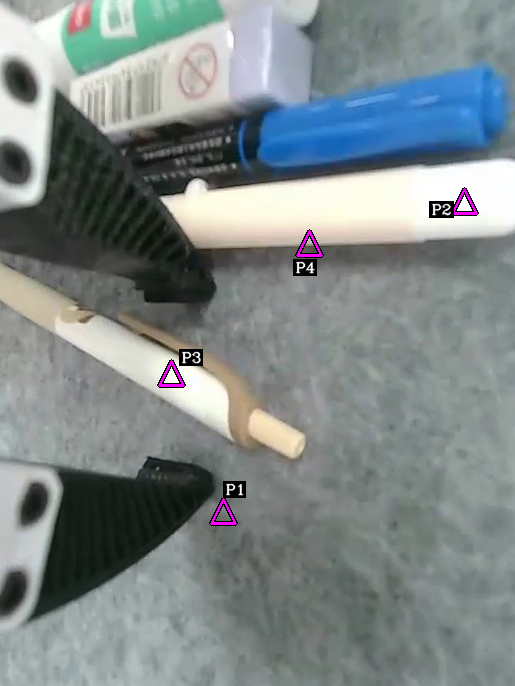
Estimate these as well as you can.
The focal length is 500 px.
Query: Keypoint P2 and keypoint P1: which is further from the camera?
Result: keypoint P1
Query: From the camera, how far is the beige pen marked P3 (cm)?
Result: 11.2
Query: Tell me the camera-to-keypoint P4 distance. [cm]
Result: 9.4
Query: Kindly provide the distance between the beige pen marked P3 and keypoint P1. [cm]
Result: 3.1
